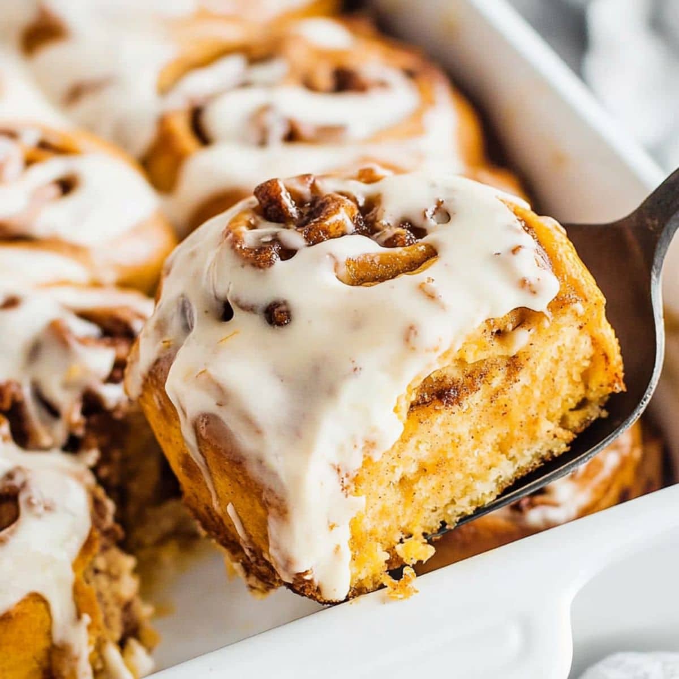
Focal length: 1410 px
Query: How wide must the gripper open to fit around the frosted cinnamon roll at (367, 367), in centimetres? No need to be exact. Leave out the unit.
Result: 8
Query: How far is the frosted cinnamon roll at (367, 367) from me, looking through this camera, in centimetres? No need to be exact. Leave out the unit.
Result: 26
